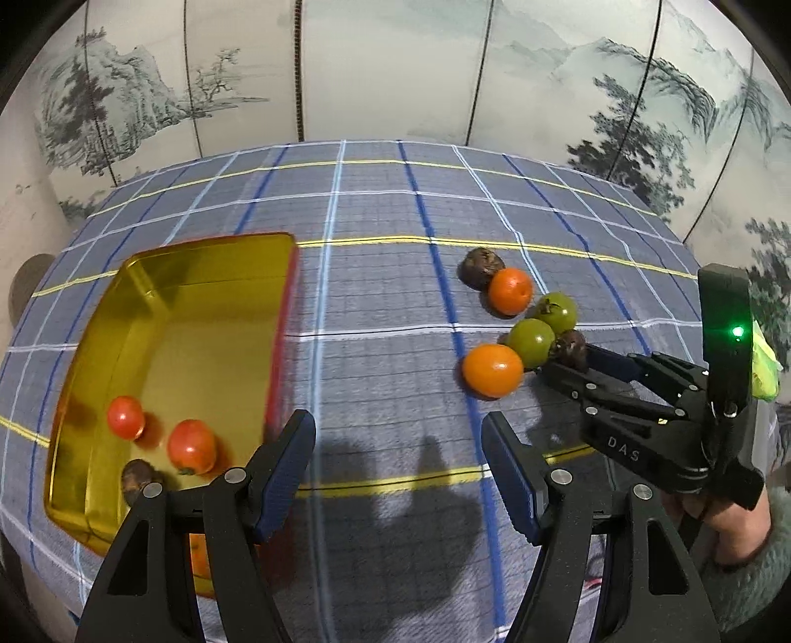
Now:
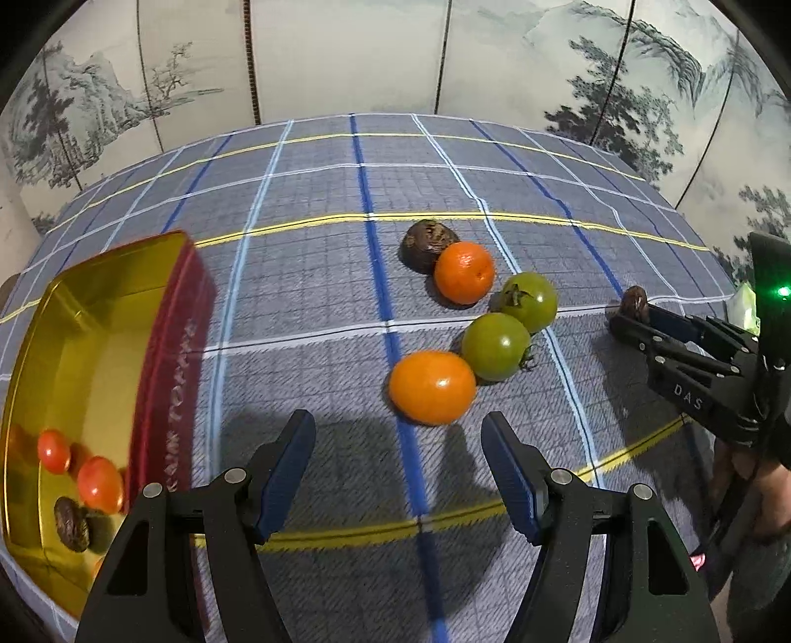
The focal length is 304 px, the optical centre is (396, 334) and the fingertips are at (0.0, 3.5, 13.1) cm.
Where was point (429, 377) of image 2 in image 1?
[489, 362]
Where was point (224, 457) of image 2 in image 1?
[325, 420]
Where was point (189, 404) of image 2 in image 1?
[292, 377]
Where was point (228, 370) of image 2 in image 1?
[326, 352]
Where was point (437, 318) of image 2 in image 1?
[490, 324]
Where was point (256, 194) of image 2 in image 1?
[327, 208]
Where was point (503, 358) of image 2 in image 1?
[537, 349]
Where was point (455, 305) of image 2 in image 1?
[503, 315]
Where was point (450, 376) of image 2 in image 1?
[506, 360]
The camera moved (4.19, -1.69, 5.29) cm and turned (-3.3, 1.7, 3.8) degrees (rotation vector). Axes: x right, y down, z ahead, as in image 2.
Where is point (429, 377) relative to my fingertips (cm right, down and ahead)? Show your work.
Match in image 1: (489, 362)
Lens distortion: too large to triangulate
Depth ≈ 12.8 cm
Right of the camera = (x - centre x) · depth / focal length = (429 - 396) · 12.8 / 304 = 1.4 cm
Down from the camera = (y - centre y) · depth / focal length = (377 - 334) · 12.8 / 304 = 1.8 cm
From the fingertips = (right, down, depth) - fingertips = (1.4, 1.8, 12.8) - (0.0, 3.5, 13.1) = (1.4, -1.7, -0.3) cm
Between the fingers? maybe
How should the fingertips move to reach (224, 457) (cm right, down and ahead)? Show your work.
Match in image 1: (325, 420)
Lens distortion: too large to triangulate
Depth ≈ 12.7 cm
Right of the camera ≈ -8.7 cm
Down from the camera ≈ 6.2 cm
From the fingertips = (right, down, depth) - fingertips = (-8.7, 6.2, 12.7) - (0.0, 3.5, 13.1) = (-8.7, 2.7, -0.4) cm
Between the fingers? no
